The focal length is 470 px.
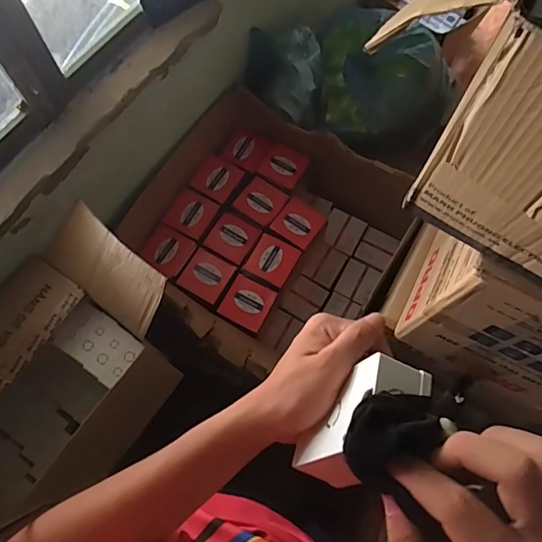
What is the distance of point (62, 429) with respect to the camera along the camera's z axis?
3.300ft

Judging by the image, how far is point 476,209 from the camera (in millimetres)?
504

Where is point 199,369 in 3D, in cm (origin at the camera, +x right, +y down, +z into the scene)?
(-16.3, 22.3, 106.4)

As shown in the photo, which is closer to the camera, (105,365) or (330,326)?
(330,326)

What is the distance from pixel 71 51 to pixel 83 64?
0.037m

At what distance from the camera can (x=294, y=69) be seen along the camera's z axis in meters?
1.128

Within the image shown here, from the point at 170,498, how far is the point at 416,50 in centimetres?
119.3

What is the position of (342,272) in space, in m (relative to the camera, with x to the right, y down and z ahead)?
(0.215, 0.004, 1.407)

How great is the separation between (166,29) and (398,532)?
1.036 m

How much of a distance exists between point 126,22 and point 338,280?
851mm

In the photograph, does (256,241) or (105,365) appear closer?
(105,365)

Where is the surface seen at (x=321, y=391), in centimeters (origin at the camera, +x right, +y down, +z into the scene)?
(3.5, 8.5, 33.0)

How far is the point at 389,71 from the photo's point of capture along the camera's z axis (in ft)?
3.747

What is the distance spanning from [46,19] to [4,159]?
261 mm

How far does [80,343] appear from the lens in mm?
910

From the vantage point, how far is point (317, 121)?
1242 millimetres

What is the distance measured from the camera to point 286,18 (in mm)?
1389

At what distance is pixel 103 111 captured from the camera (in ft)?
3.001

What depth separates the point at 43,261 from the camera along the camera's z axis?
3.055 feet

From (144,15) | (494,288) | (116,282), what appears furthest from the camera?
(144,15)

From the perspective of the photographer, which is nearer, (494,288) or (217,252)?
(494,288)

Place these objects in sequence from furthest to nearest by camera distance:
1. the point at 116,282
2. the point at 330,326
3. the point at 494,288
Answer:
the point at 116,282, the point at 494,288, the point at 330,326

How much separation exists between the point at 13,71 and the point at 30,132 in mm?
123
